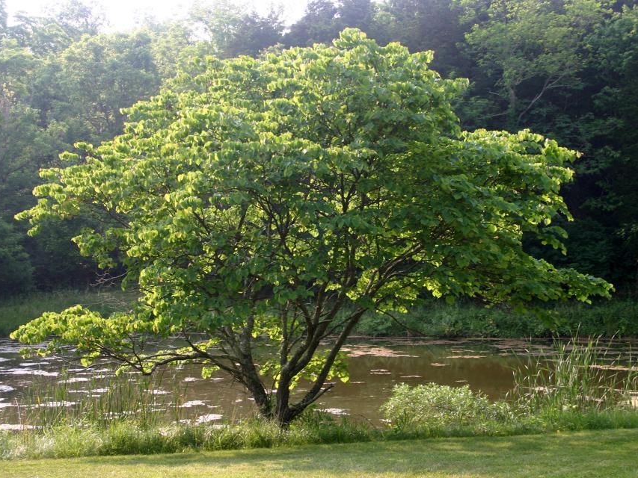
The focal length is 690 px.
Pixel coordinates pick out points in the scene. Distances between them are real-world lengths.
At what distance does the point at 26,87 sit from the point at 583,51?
32.8 meters

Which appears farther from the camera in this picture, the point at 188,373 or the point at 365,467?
the point at 188,373

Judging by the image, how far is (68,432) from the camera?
9.24 meters

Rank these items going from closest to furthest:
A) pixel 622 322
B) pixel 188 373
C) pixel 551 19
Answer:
pixel 188 373
pixel 622 322
pixel 551 19

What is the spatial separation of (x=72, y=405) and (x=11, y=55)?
29309 millimetres

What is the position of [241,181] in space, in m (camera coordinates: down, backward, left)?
(-0.66, -7.88, 0.89)

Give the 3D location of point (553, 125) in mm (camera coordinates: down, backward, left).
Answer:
(-5921, -35587, -12152)

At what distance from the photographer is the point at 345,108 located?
8.88 metres

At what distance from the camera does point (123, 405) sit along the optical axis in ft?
33.8

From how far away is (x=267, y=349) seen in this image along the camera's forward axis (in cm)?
2074

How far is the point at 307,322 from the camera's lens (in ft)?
31.9

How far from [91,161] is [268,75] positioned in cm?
312

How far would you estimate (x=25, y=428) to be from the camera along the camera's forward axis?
9752mm

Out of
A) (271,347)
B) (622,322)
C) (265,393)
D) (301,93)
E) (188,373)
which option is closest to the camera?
(301,93)

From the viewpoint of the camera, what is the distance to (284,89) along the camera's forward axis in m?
9.21

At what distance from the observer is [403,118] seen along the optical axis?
8.23 metres

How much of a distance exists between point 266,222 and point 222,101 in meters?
2.03

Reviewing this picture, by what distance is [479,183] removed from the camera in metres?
8.76

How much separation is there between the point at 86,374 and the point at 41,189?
11.2 meters

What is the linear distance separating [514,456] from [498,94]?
101 ft

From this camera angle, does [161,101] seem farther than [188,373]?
No

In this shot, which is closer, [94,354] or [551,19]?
[94,354]

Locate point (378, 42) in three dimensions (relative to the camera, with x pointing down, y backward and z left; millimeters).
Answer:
(-11452, -39842, -3477)
